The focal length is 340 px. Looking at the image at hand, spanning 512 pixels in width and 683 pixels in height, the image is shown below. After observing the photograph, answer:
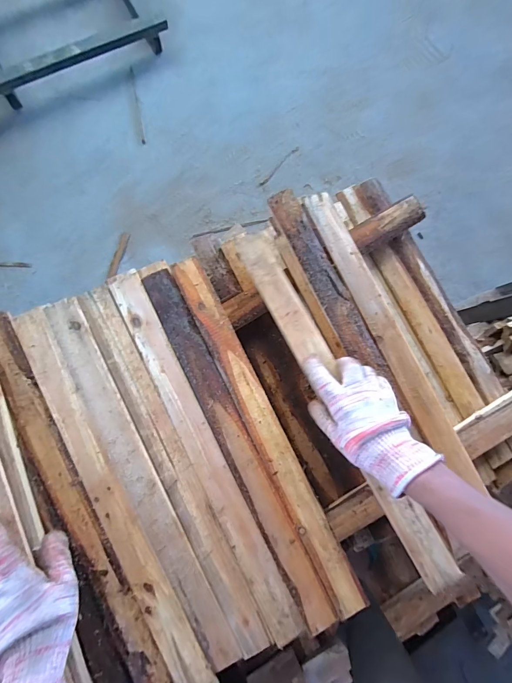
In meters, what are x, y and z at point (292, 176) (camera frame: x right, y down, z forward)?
(0.173, -0.777, 1.602)

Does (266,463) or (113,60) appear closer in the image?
(266,463)

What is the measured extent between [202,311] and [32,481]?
290mm

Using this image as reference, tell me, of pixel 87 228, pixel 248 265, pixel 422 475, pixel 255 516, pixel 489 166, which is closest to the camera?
pixel 422 475

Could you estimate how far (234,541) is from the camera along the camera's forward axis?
42.3cm

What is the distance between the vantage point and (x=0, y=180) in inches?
57.22

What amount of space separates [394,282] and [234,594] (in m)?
0.495

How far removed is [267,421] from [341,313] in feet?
0.589

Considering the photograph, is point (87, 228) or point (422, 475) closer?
point (422, 475)

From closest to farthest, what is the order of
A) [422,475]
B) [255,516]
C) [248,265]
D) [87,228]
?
1. [422,475]
2. [255,516]
3. [248,265]
4. [87,228]

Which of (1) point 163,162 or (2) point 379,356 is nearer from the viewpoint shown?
(2) point 379,356

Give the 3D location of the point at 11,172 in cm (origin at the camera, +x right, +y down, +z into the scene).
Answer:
(-104.6, -72.3, 145.9)

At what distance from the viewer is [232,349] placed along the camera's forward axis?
0.454 meters

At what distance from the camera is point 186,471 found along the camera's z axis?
0.429 metres

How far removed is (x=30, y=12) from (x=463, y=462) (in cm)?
231.6

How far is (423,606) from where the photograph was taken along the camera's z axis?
3.044ft

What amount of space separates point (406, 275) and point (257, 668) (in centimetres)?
99.1

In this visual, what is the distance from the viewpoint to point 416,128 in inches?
65.62

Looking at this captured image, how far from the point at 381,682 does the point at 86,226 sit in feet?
5.485

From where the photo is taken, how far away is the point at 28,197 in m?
1.448

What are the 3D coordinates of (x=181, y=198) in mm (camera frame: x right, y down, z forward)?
(-331, -632, 1509)

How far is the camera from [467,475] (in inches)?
18.42

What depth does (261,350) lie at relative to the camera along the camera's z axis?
0.519m
